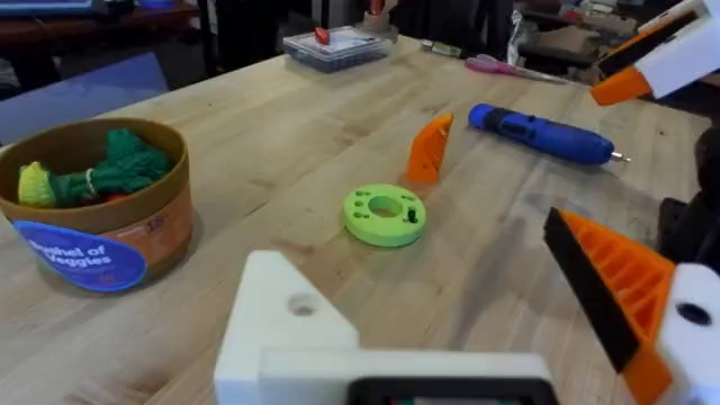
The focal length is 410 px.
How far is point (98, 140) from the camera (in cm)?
37.5
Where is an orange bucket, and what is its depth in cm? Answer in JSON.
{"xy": [97, 214], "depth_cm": 28.0}
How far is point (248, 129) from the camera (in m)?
0.586
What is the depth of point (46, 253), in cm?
30.1
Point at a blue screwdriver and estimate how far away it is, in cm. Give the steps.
Position in the image: (540, 133)
Opposite edges: (544, 152), (552, 121)
Size in pixels = √((552 − 544)² + (152 − 121)²) = 32 px
Physical size ≈ 4.5 cm
Depth = focal length × physical size ÷ size in pixels = 410 × 4.5 ÷ 32 = 57.7 cm
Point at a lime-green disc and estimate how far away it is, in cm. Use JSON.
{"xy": [384, 214], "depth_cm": 45.4}
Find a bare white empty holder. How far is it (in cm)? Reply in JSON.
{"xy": [281, 326], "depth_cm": 10.0}
